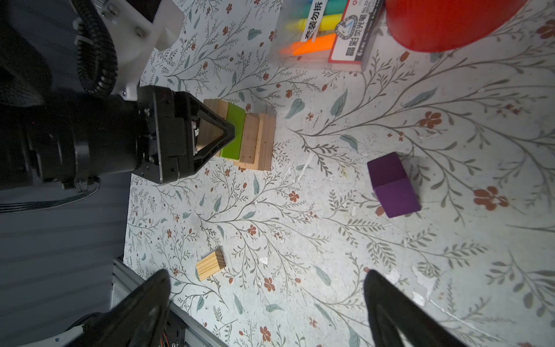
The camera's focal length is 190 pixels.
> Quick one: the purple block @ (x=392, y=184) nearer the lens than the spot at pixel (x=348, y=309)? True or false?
True.
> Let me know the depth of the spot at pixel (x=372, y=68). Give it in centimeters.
21.8 centimeters or so.
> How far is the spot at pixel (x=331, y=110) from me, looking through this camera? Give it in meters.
0.242 meters, roughly.
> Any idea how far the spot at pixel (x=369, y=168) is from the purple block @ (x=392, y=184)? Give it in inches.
1.3 inches
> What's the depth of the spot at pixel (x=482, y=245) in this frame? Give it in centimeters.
It's 15.9 centimeters away.
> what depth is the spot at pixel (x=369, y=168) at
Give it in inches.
About 8.0 inches.
